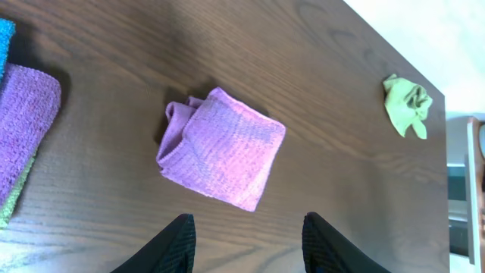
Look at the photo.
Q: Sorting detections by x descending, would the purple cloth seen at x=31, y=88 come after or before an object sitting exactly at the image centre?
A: After.
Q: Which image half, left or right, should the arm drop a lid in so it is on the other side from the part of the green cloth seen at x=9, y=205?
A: Right.
